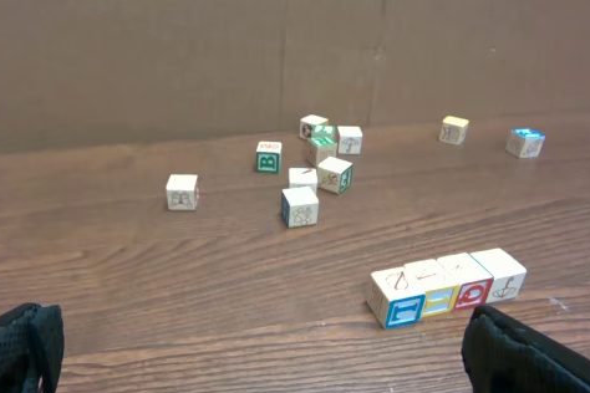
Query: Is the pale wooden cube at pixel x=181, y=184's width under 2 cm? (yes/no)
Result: No.
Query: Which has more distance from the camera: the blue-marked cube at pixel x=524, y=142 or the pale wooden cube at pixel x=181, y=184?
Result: The blue-marked cube.
